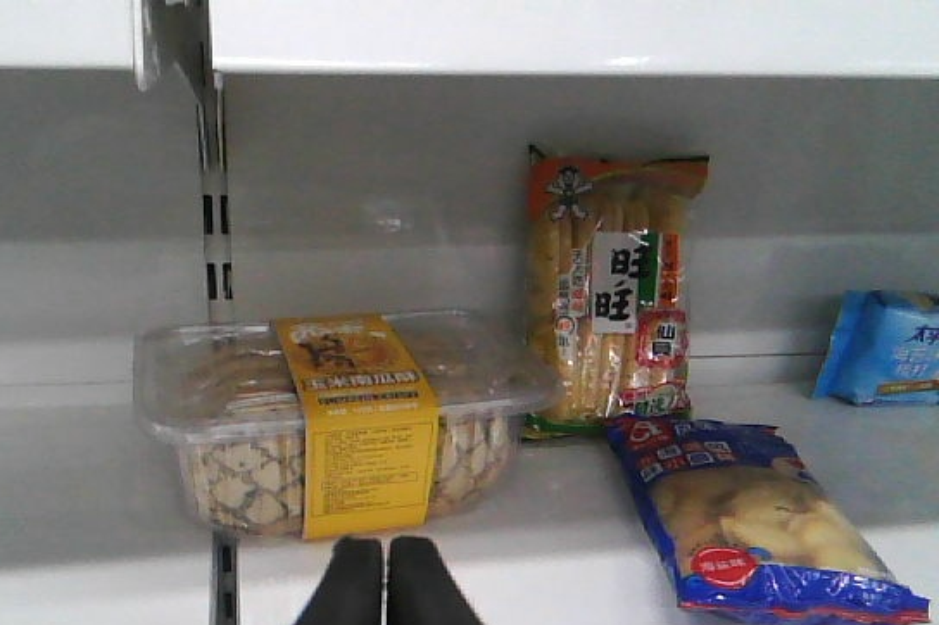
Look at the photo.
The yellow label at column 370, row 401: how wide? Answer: 7.4 cm or so.
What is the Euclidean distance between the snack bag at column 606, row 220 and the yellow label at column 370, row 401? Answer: ~24.8 cm
